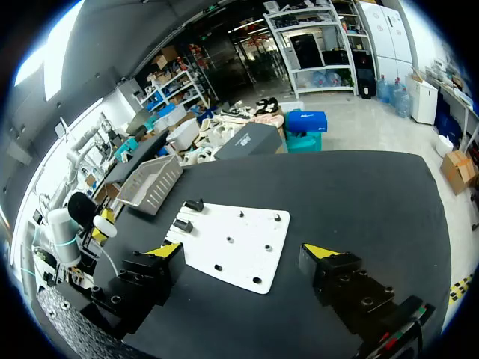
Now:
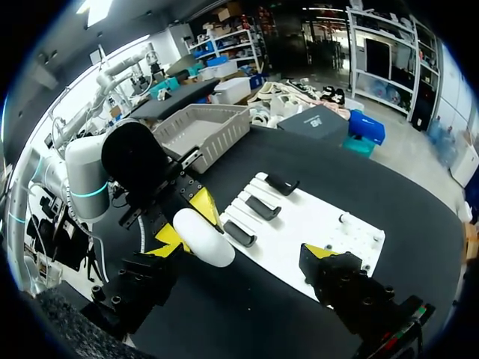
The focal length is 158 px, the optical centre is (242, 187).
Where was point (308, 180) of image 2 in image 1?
[219, 194]
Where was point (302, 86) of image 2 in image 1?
[236, 110]
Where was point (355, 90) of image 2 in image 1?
[297, 90]
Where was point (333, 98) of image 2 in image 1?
[266, 109]
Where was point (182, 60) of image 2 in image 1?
[138, 116]
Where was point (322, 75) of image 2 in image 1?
[268, 88]
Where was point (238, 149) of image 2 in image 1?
[175, 189]
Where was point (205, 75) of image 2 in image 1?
[159, 126]
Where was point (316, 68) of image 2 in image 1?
[260, 84]
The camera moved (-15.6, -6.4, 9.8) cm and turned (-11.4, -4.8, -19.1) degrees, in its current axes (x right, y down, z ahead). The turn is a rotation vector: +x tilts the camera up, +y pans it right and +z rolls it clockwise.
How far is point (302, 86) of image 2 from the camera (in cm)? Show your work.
In image 1: (236, 110)
Lens distortion: too large to triangulate
Estimated depth: about 93.5 cm
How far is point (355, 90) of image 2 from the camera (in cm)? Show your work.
In image 1: (297, 90)
Lens distortion: too large to triangulate
Estimated depth: about 187.2 cm
